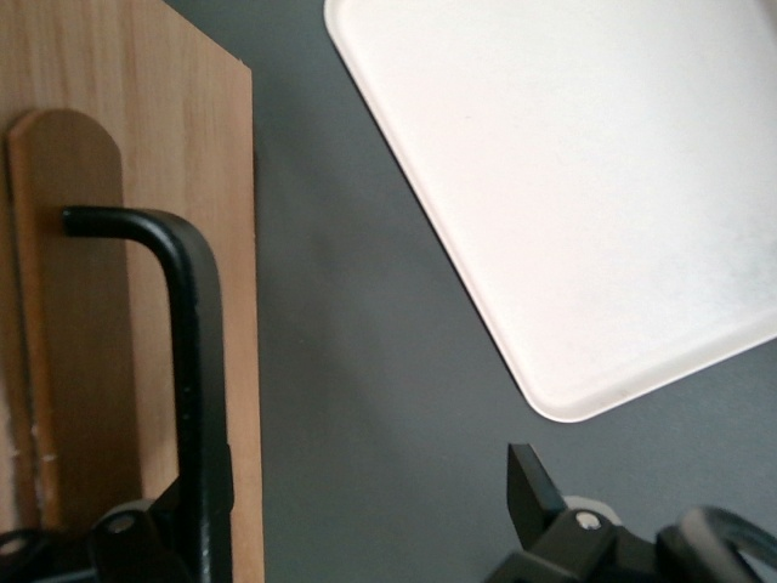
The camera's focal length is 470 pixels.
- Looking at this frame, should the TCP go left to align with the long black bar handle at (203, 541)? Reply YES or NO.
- YES
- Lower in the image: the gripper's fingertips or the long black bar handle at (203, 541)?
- the long black bar handle at (203, 541)
